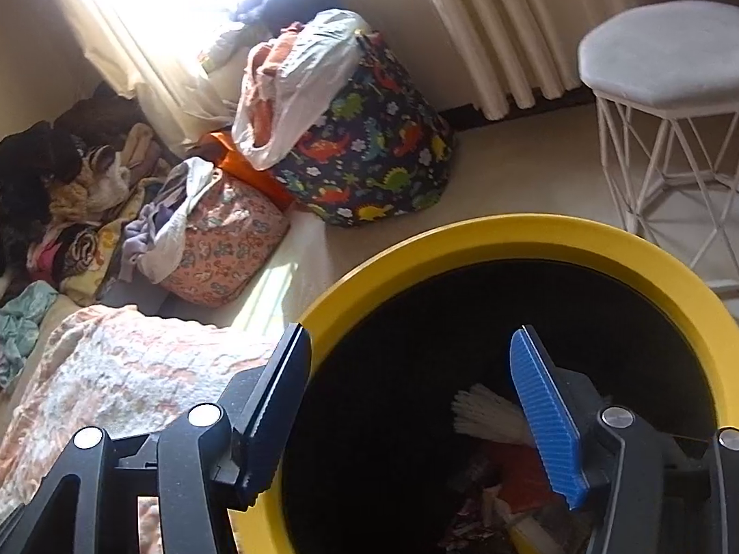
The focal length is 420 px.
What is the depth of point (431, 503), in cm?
30.5
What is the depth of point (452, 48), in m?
1.17
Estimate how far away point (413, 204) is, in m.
1.21
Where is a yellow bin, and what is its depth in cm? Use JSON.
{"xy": [339, 544], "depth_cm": 19.8}
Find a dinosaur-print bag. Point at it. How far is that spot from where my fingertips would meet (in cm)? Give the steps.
Where the fingertips would meet: pixel (414, 346), depth ≈ 12.9 cm
Dinosaur-print bag: pixel (377, 152), depth ≈ 109.4 cm
Ahead = object depth - fingertip depth = 109.4 - 12.9 = 96.5 cm
Right of the fingertips ≈ -9.0 cm
Down from the fingertips ≈ -24.1 cm
Distance = sqrt(ahead^2 + right^2 + down^2) = sqrt(96.5^2 + (-9.0)^2 + (-24.1)^2) = 99.9 cm
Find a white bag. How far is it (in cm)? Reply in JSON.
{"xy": [324, 57], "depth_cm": 95.3}
